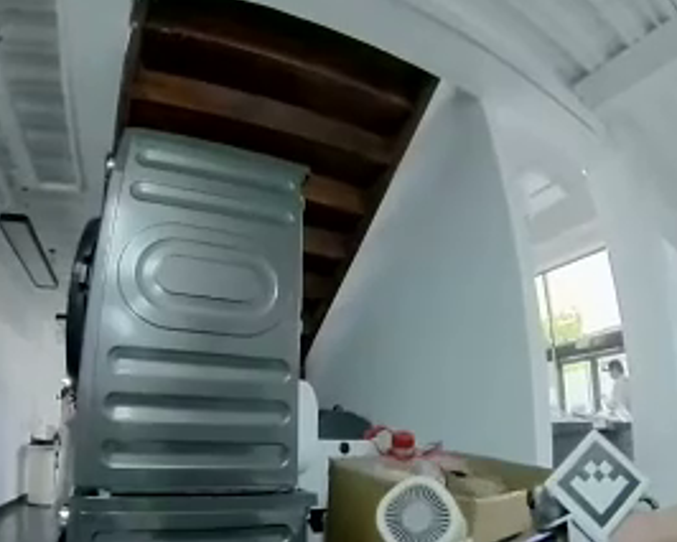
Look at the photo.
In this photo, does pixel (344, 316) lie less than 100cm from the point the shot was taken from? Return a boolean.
false
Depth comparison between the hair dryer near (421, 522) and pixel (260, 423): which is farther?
pixel (260, 423)
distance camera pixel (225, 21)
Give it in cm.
~147.6cm
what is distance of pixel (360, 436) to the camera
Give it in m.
~1.629m
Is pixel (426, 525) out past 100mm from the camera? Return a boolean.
true
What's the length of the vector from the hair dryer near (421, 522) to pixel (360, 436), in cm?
~145.7cm
